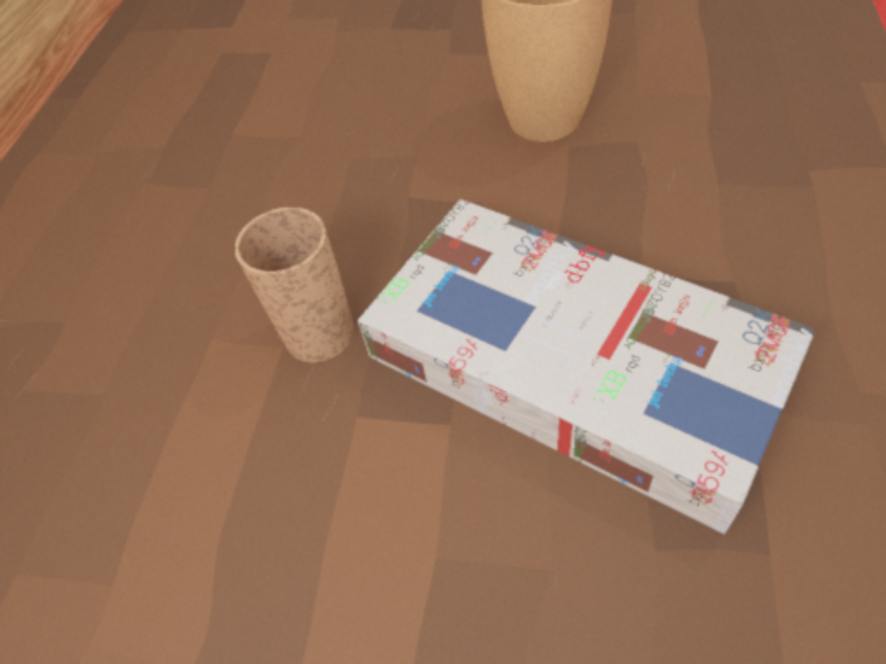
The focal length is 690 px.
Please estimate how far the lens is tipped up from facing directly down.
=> around 37 degrees
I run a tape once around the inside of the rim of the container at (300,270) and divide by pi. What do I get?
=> around 4.4 centimeters
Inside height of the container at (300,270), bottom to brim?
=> around 8.0 centimeters
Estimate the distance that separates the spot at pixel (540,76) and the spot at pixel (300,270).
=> around 21.8 centimeters
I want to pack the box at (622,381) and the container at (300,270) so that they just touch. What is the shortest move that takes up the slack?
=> around 1.6 centimeters
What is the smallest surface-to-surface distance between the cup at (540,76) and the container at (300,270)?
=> around 17.9 centimeters
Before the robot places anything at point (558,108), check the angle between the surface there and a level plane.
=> around 78 degrees
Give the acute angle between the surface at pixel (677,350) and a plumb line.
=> around 90 degrees
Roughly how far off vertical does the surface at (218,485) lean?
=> around 90 degrees
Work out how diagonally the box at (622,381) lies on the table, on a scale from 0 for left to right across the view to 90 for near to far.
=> around 33 degrees
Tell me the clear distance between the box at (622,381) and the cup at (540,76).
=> around 9.8 centimeters
